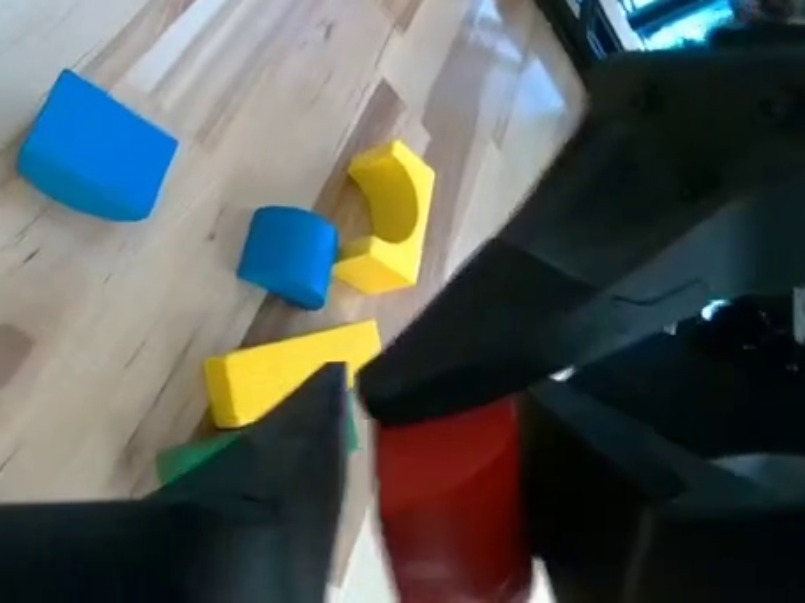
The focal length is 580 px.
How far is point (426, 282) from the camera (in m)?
0.30
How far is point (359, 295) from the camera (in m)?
0.26
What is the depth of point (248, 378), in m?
0.20
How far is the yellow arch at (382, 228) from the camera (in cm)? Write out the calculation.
Physical span ~ 6.8 cm
Opposite edges: (373, 294), (396, 142)
Span in the image = sqrt((396 - 373)**2 + (294 - 142)**2) = 154 px
Distance = focal length * physical span / span in the image = 580 * 6.8 / 154 = 25.6 cm
